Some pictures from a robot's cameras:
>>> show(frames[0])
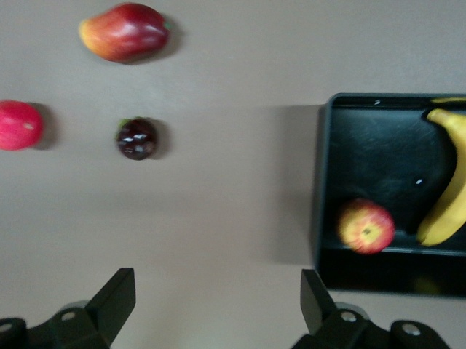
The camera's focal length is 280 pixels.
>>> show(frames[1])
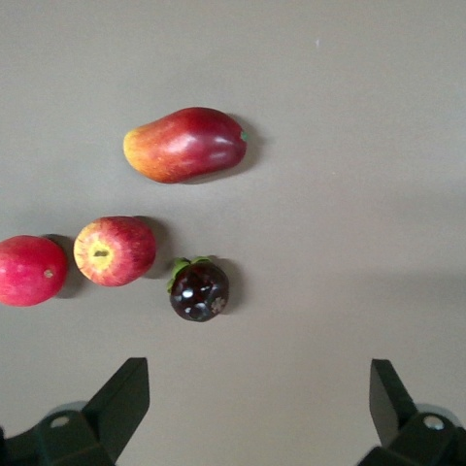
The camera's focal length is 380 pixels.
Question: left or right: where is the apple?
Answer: left

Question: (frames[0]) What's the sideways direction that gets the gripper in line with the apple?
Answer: right

